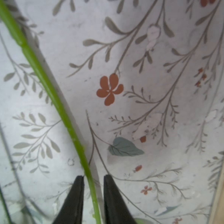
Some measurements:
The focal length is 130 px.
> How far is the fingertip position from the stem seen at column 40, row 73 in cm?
I estimate 8.1 cm.
